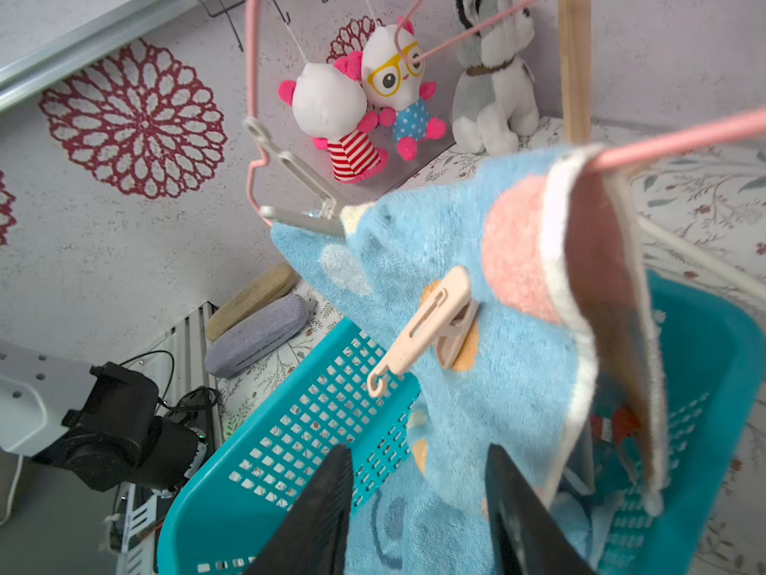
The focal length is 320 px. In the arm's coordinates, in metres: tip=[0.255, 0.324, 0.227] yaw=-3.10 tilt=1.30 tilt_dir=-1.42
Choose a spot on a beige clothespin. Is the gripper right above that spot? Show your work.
Beige clothespin: pixel (441, 322)
Going straight down, the gripper lands at: (527, 572)
Offset right in the picture ≈ 0.008 m (measured parallel to the ground, though from here the point appears left of the landing spot)
Offset up in the picture ≈ 0.052 m
Picture right, in the arm's axes = (cos(yaw), sin(yaw)) = (cos(-3.10), sin(-3.10)) = (-0.999, -0.042)
Picture up, in the arm's axes = (-sin(yaw), cos(yaw)) = (0.042, -0.999)
Move = offset right · picture right + offset up · picture up = 0.008 · (-0.999, -0.042) + 0.052 · (0.042, -0.999) = (-0.006, -0.052) m
New position = tip + move = (0.255, 0.324) + (-0.006, -0.052) = (0.249, 0.272) m
Distance to move = √((-0.006)² + (-0.052)²) = 0.052 m
Lined up (within 0.02 m)? 0.052 ≥ 0.02, so no
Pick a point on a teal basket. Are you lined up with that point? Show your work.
Teal basket: pixel (230, 508)
Going straight down, the gripper lands at: (527, 572)
Offset right in the picture ≈ -0.220 m
Offset up in the picture ≈ 0.037 m
Picture right, in the arm's axes = (cos(yaw), sin(yaw)) = (cos(-3.10), sin(-3.10)) = (-0.999, -0.042)
Picture up, in the arm's axes = (-sin(yaw), cos(yaw)) = (0.042, -0.999)
Move = offset right · picture right + offset up · picture up = -0.220 · (-0.999, -0.042) + 0.037 · (0.042, -0.999) = (0.221, -0.028) m
New position = tip + move = (0.255, 0.324) + (0.221, -0.028) = (0.476, 0.296) m
Distance to move = √(0.221² + (-0.028)²) = 0.223 m
Lined up (within 0.02 m)? 0.223 ≥ 0.02, so no
